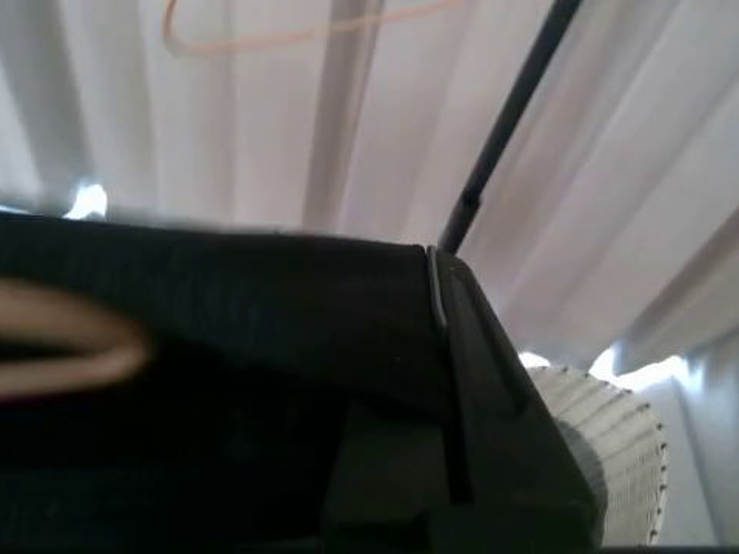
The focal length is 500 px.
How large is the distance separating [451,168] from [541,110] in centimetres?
19.8

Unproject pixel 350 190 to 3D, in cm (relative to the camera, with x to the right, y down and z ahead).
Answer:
(-4.0, -18.5, 106.3)

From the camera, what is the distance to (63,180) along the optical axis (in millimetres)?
1237

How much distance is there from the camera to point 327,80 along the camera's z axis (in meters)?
0.89

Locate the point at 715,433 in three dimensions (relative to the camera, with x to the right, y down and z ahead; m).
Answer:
(0.874, 0.395, 1.213)

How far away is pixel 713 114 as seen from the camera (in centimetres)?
78.9

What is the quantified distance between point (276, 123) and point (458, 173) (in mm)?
370

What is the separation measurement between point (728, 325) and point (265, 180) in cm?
112.1

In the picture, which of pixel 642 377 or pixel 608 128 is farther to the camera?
pixel 642 377

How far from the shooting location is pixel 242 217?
119.1 centimetres

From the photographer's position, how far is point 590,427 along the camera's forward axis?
795 millimetres

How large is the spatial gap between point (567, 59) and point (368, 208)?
48.6 cm

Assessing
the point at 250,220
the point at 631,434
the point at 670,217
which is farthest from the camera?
the point at 250,220

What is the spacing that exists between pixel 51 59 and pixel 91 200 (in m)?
0.36

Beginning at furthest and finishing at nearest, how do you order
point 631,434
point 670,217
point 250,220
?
point 250,220 → point 670,217 → point 631,434

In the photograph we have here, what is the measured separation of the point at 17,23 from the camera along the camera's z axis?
95.0 cm

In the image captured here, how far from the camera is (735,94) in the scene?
2.481 feet

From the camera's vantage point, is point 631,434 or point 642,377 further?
point 642,377

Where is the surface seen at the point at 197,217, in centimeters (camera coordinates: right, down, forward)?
(-41.3, -14.3, 121.0)

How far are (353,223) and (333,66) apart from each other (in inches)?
14.20

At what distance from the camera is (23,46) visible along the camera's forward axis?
3.270 feet

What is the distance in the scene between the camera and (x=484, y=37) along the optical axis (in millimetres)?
783

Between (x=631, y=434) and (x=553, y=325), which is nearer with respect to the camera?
(x=631, y=434)
